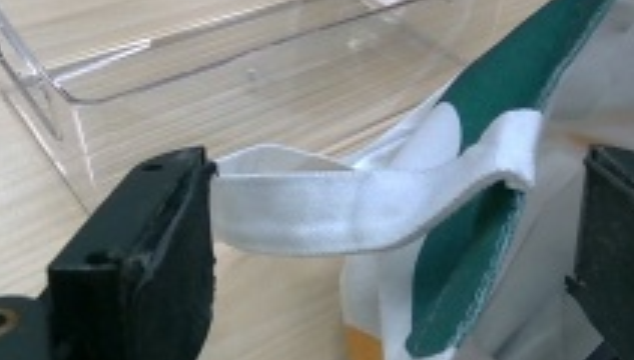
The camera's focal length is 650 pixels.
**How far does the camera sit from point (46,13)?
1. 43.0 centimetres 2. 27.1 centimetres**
1

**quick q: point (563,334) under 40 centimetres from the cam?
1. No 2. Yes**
2

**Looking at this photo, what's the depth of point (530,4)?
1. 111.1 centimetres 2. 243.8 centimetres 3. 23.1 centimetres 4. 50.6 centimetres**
4

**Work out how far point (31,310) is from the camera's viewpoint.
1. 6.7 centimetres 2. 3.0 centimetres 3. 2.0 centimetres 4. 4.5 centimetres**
1

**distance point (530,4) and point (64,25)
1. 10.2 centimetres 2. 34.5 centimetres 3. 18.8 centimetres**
2

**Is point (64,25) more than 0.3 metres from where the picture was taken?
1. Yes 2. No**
1

